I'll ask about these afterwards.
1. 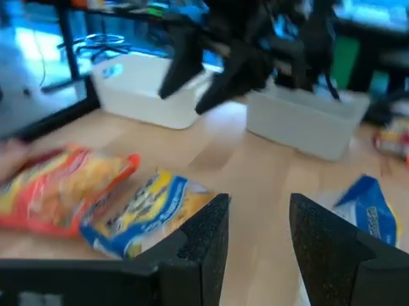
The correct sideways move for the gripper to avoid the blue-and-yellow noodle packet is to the right.
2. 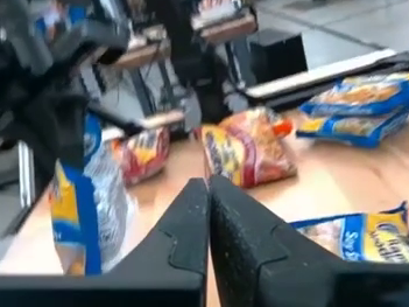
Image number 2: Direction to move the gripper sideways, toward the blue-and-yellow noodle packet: left.
